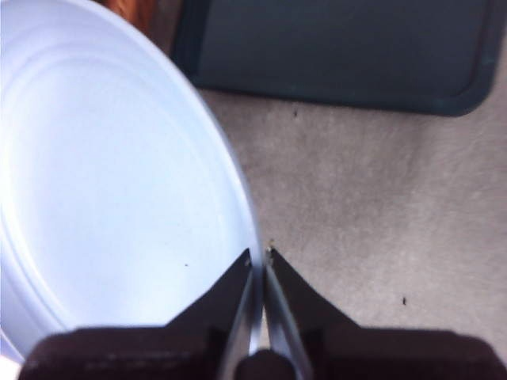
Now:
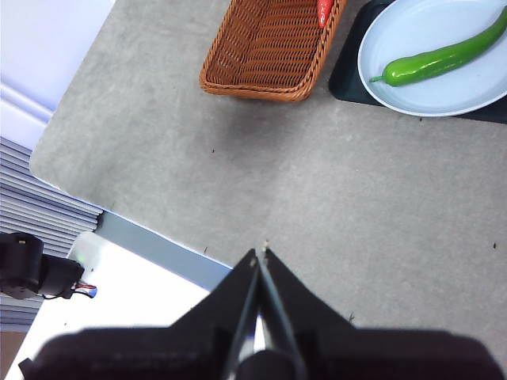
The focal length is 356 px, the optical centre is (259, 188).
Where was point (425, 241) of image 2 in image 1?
hidden
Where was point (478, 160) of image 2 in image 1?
[373, 174]
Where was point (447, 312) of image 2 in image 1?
out of view
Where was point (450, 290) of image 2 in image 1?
hidden
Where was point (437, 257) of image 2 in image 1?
hidden
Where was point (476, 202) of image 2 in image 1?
[375, 238]
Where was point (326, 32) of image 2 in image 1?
out of view
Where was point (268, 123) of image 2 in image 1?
hidden
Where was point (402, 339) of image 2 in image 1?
on the gripper
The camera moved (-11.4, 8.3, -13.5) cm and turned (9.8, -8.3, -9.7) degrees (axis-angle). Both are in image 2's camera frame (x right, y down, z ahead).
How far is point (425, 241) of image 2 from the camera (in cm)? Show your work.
Match in image 1: hidden, so can't triangulate
Depth by eye ≈ 38.3 cm
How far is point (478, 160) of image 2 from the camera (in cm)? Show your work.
Match in image 1: (373, 174)
Lens distortion: small
Corrected for the turn = (373, 174) rotated by (-9.8, 8.3, 9.7) degrees = (430, 262)
Shift in y = 262 − 160 = 102 px
Pixels from centre = 262 − 188 = 74 px
Depth = (focal length × move down − pixels from centre × move ahead) ÷ shift = (356 × 8.3 − 74 × (-13.5)) ÷ 102 = (2954.8 − (-999)) ÷ 102 = 3953.8 ÷ 102 = 38.8 cm
